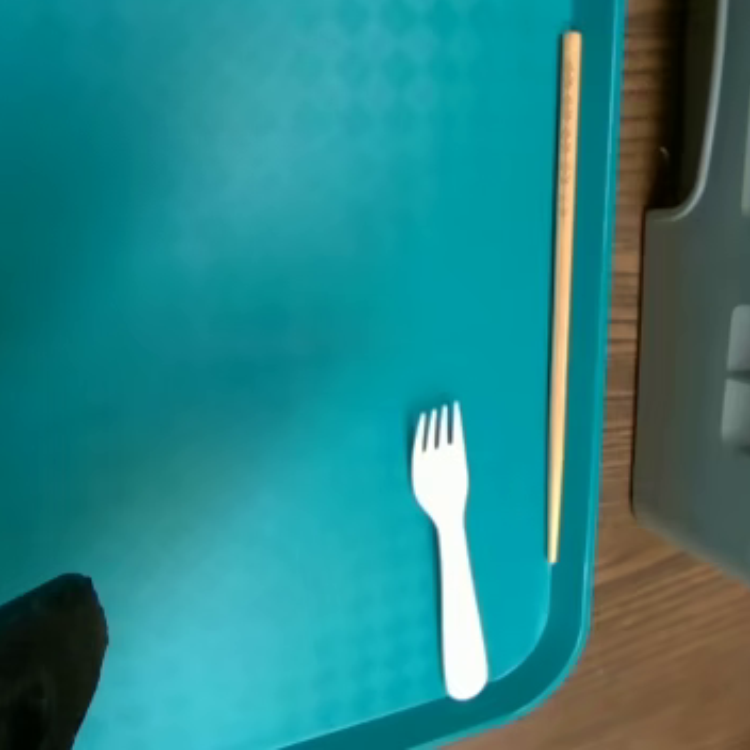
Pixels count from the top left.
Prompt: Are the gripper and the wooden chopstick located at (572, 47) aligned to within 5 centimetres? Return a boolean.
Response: false

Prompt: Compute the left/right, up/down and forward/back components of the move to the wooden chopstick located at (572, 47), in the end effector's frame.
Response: right by 5.5 centimetres, up by 6.6 centimetres, forward by 23.3 centimetres

